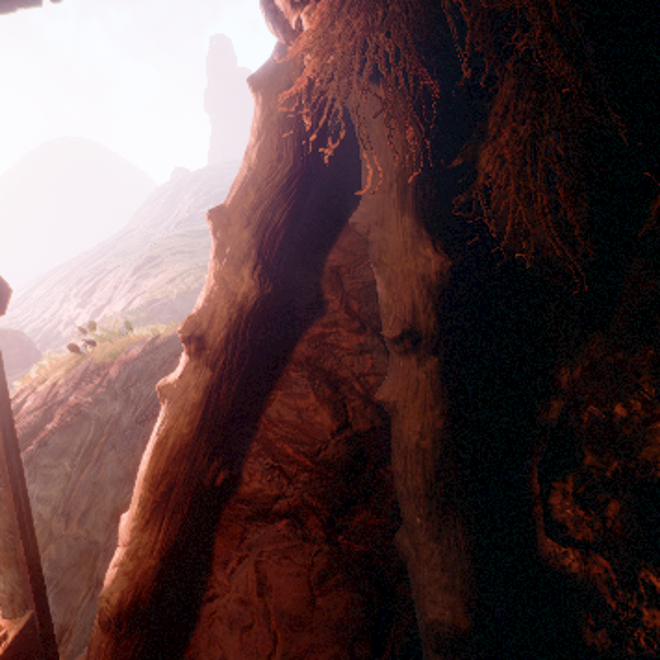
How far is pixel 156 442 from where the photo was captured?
2996 millimetres

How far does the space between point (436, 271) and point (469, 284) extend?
500 millimetres

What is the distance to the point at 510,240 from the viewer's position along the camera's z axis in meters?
3.09

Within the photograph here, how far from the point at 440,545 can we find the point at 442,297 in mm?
1116

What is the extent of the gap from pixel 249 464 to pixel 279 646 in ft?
3.01

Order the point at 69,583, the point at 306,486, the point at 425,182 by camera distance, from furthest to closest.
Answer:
the point at 69,583
the point at 306,486
the point at 425,182

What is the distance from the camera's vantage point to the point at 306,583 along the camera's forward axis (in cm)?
322

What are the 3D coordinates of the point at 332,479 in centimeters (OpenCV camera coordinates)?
(-1, 76, 319)

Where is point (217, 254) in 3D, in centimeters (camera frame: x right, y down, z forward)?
(-59, -39, 299)

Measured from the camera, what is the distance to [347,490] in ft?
10.5

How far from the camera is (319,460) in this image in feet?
10.5

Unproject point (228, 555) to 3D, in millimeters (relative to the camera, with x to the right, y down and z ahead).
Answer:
(-569, 1212, 3301)

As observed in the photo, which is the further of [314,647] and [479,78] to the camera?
[314,647]

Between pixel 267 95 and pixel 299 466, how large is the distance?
1.94 metres

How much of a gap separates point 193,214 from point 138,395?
6815cm

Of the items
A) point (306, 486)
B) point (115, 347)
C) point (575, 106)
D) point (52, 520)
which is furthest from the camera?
point (115, 347)

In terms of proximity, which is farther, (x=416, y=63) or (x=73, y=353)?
(x=73, y=353)

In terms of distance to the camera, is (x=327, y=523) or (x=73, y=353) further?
(x=73, y=353)

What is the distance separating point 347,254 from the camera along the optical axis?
3257 millimetres

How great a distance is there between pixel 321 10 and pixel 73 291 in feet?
218

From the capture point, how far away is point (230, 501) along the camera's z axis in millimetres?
3289

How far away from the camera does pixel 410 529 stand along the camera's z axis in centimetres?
293

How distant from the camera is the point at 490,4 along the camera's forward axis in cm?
216
